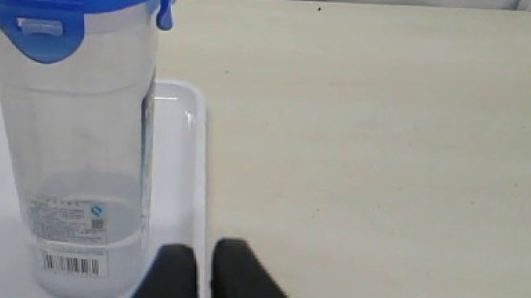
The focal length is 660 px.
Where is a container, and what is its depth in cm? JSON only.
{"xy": [74, 2], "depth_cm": 23.2}
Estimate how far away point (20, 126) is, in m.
0.28
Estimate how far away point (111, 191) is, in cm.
30.6
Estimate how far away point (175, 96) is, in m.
0.52
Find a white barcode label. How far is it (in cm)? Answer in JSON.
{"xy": [79, 266], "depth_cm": 34.2}
